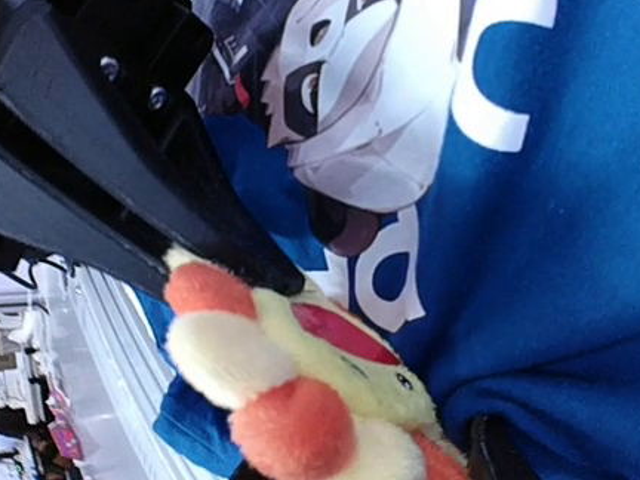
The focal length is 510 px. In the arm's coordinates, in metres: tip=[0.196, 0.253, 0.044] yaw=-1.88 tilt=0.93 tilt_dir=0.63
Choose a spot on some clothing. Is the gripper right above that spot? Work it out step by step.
Clothing: pixel (594, 249)
Where the gripper would land: (433, 407)
Offset right in the picture ~ 0.037 m
Offset up in the picture ~ 0.038 m
Picture right, in the arm's axes = (cos(yaw), sin(yaw)) = (cos(-1.88), sin(-1.88)) = (-0.304, -0.953)
Picture up, in the arm's axes = (-sin(yaw), cos(yaw)) = (0.953, -0.304)
Move = offset right * picture right + offset up * picture up = 0.037 * (-0.304, -0.953) + 0.038 * (0.953, -0.304) = (0.025, -0.047) m
Goal = tip + move = (0.196, 0.253) + (0.025, -0.047) = (0.221, 0.206) m
Distance to move = sqrt(0.025**2 + (-0.047)**2) = 0.053 m
Lined up (within 0.02 m)? 0.053 >= 0.02, so no
